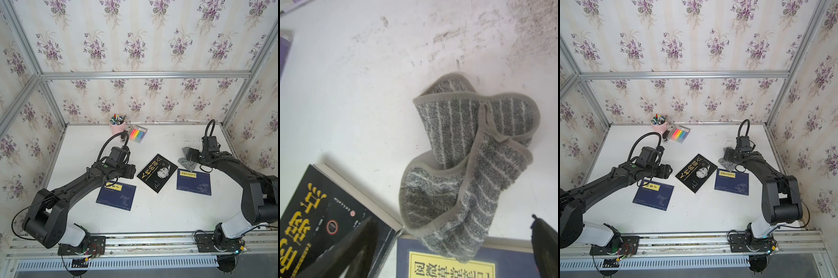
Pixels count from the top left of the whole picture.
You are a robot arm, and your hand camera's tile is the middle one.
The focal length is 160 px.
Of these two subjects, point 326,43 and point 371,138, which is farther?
point 326,43

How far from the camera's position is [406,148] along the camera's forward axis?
208mm

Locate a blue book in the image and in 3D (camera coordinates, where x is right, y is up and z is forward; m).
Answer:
(511, 262), at (0.095, -0.119, 0.145)

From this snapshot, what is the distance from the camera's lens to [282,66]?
322 mm

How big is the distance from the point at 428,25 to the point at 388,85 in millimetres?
97

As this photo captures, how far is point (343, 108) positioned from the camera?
0.849 feet

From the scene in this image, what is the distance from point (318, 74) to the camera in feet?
0.944

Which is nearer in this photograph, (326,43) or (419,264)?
(419,264)

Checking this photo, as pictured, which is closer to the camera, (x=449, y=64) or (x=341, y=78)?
(x=449, y=64)

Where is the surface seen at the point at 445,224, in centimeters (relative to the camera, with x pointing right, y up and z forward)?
(2.4, -7.1, 13.6)

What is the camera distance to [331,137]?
0.863ft

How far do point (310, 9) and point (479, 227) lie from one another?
0.418m

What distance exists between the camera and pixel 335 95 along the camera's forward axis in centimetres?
26.9

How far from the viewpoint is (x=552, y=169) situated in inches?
5.42

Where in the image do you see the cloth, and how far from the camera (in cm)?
(467, 156), 14.5 cm

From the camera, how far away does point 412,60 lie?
22.2cm

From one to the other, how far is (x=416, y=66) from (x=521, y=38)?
136 millimetres

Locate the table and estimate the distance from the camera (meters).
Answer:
(347,108), 0.256 meters

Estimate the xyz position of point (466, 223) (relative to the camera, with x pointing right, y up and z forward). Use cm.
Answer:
(4.5, -7.4, 13.9)

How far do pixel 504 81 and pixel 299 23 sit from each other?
1.208ft
